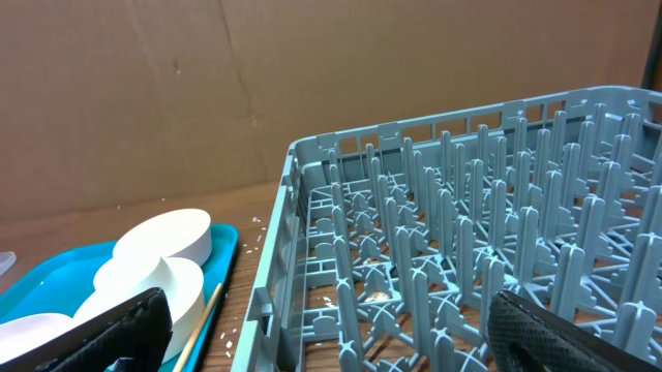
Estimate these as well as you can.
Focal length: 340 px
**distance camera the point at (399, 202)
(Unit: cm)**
47.2

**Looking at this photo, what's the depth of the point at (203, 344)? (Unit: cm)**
30.9

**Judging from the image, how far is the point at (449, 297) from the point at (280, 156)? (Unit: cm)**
40.1

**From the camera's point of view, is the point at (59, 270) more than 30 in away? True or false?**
False

